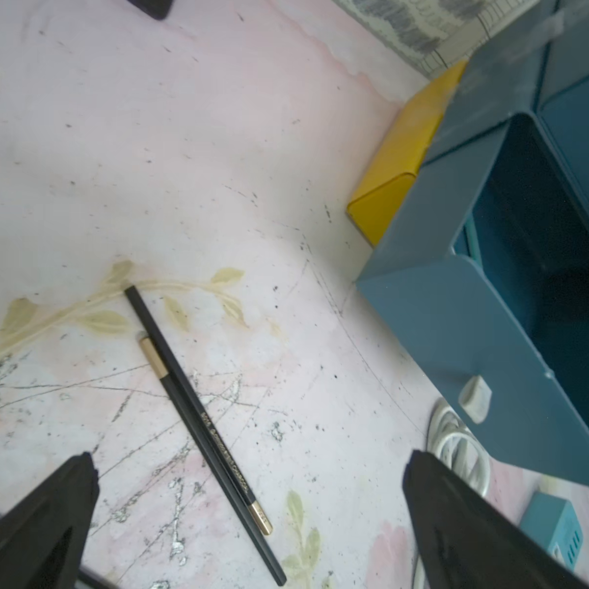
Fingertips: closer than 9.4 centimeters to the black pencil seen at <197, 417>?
No.

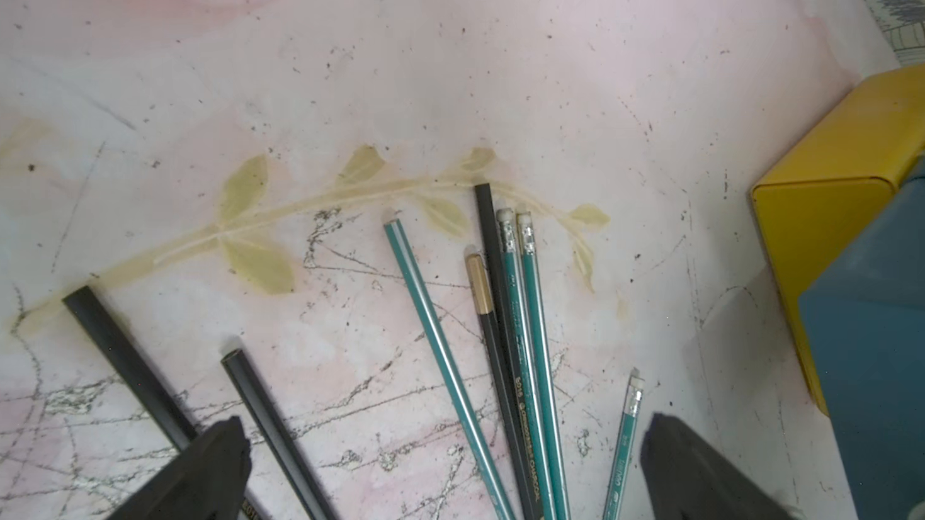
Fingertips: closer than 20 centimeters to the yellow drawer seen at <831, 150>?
No.

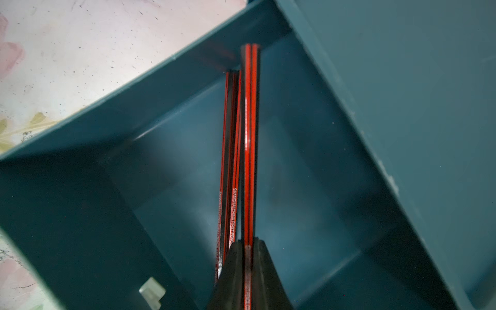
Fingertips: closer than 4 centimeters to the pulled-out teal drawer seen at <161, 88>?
No.

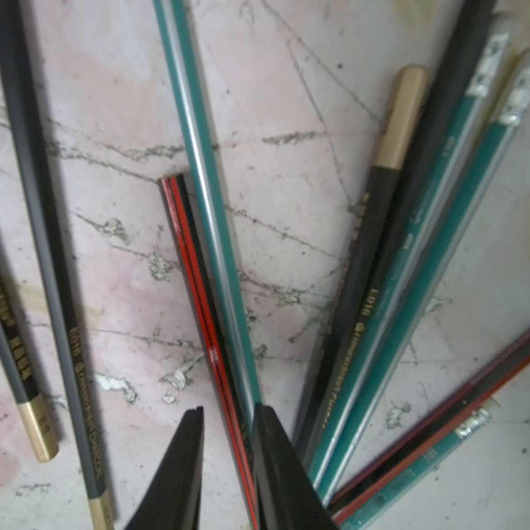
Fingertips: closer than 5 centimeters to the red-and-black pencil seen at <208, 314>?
Yes.

